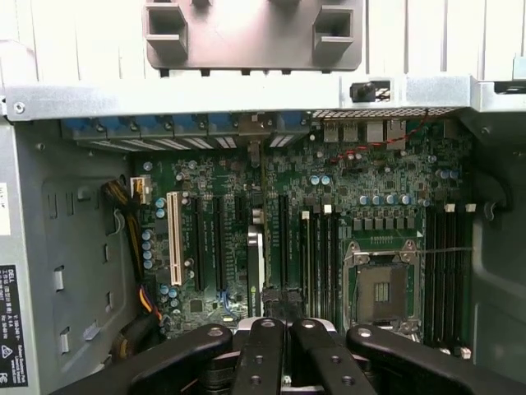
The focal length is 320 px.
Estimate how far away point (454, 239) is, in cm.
31.4
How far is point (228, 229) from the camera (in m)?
0.308
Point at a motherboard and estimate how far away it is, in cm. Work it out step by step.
Location: (340, 225)
Endpoints: (142, 227), (470, 233)
Size in pixels = √((470 - 142)² + (233 - 227)²) = 328 px
Real size ≈ 31.7 cm
Depth = focal length × real size / size in pixels = 320 × 31.7 / 328 = 30.9 cm
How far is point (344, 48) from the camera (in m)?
0.291
